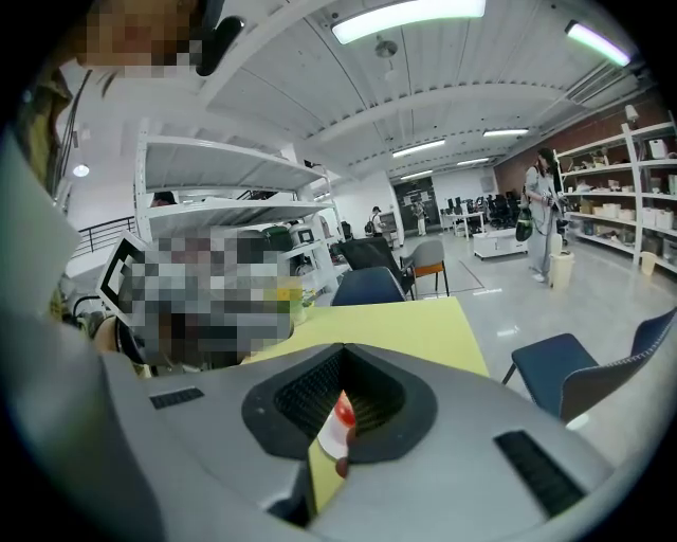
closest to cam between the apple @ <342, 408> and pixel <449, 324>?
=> The apple @ <342, 408>.
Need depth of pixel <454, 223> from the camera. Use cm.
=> About 469 centimetres.
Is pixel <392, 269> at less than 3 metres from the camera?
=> Yes.
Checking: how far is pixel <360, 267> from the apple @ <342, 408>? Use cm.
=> About 120 centimetres.
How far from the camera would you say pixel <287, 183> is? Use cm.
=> About 187 centimetres.
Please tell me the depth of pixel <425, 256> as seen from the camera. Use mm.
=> About 1511 millimetres.
